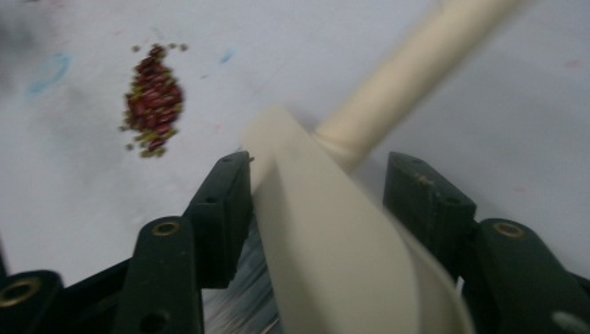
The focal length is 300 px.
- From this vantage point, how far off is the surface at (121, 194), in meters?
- 0.211m.
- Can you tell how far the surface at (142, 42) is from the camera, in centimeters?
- The camera is 26.8cm from the surface at (142, 42).
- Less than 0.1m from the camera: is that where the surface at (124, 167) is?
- No.
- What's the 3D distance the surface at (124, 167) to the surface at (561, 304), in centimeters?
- Estimated: 24.0cm.
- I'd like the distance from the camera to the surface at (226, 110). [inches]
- Depth: 8.2in.
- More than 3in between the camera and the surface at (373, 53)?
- Yes.
